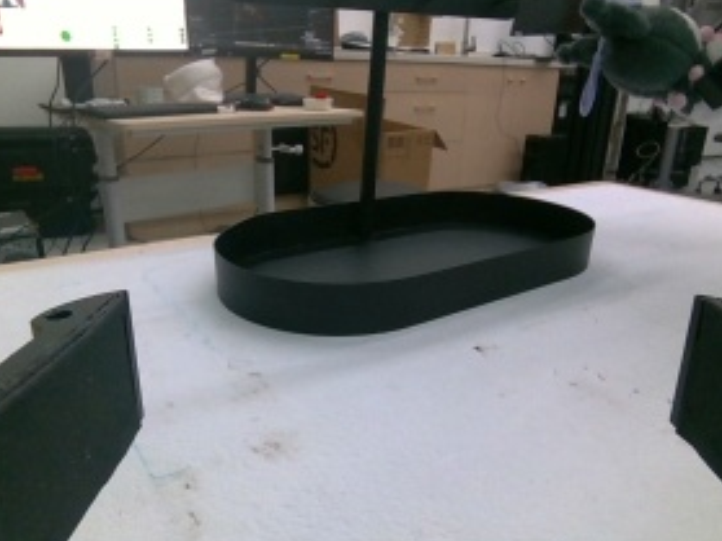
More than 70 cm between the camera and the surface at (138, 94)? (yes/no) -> yes
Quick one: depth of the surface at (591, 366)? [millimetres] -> 280
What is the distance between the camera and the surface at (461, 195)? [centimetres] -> 51.2
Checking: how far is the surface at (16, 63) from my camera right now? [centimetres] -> 253.6
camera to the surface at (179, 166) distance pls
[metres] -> 2.101
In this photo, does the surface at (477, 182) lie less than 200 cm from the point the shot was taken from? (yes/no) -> no
